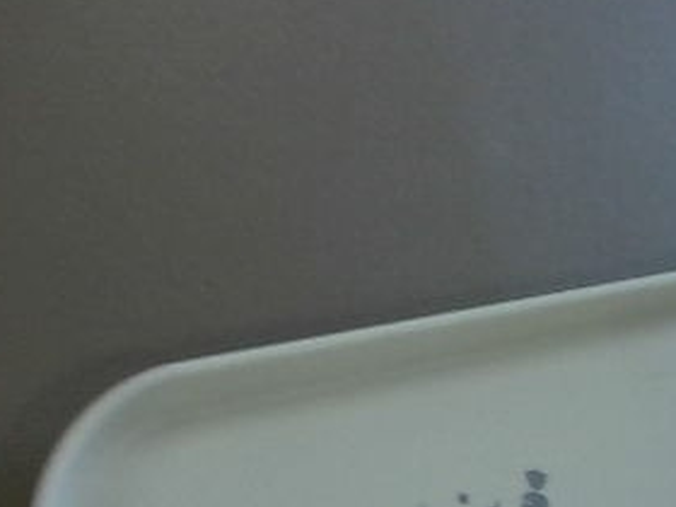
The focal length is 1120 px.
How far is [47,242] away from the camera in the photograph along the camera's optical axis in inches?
9.31

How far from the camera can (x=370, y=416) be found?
9.82 inches

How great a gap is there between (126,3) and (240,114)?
0.04 metres

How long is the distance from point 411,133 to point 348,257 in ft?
0.12

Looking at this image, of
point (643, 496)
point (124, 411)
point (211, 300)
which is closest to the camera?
point (124, 411)

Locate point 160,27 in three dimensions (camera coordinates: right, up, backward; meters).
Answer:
(-0.041, 0.052, -0.260)

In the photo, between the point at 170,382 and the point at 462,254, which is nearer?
the point at 170,382

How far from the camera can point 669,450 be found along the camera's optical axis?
27.5 cm

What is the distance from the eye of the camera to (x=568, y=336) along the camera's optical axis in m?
0.27

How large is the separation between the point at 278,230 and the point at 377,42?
5.8 cm

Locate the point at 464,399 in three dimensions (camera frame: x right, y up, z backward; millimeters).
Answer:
(29, -34, -259)

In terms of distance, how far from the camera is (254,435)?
0.24 meters

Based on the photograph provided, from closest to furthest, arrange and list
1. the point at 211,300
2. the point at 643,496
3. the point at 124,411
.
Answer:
the point at 124,411 < the point at 211,300 < the point at 643,496

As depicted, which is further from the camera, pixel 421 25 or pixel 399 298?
pixel 421 25

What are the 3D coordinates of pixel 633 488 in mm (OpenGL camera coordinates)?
(71, -56, -268)

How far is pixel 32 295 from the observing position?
232 mm

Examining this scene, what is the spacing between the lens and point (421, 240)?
26.9 cm

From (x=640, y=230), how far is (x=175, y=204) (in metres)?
0.12

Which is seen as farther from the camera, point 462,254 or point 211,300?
point 462,254

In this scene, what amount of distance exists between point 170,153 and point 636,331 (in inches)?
4.86

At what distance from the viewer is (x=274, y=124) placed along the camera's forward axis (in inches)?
10.37

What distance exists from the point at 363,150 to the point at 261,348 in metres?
0.06

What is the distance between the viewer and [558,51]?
0.987 feet
